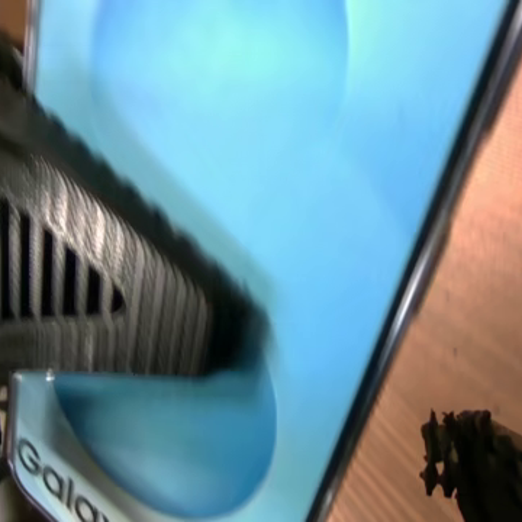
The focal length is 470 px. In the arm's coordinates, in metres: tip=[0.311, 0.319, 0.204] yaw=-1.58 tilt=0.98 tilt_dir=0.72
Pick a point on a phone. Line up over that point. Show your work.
Phone: pixel (286, 115)
Spot straight below the gripper: (225, 432)
Offset right in the picture ≈ 0.041 m
Offset up in the picture ≈ 0.041 m
Picture right, in the arm's axes = (cos(yaw), sin(yaw)) = (cos(-1.58), sin(-1.58)) = (-0.009, -1.000)
Picture up, in the arm's axes = (-sin(yaw), cos(yaw)) = (1.000, -0.009)
Move = offset right * picture right + offset up * picture up = 0.041 * (-0.009, -1.000) + 0.041 * (1.000, -0.009) = (0.041, -0.041) m
Target = tip + move = (0.311, 0.319) + (0.041, -0.041) = (0.352, 0.278) m
Distance to move = sqrt(0.041^2 + (-0.041)^2) = 0.058 m
Lined up already (within 0.02 m)? 0.058 >= 0.02, so no
